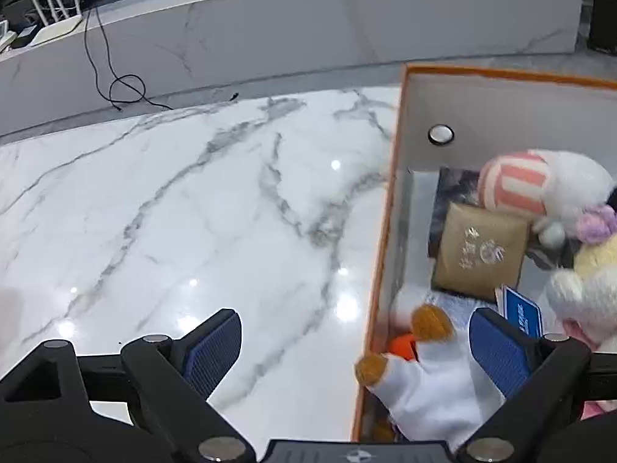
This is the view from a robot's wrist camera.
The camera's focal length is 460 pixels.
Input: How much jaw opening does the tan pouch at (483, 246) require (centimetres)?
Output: Best guess: 5.6 centimetres.
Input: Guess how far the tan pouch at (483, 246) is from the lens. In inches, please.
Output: 11.4 inches or so.
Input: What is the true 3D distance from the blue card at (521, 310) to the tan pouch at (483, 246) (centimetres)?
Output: Roughly 5.0 centimetres in a straight line.
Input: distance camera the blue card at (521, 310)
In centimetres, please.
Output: That's 26.1 centimetres.
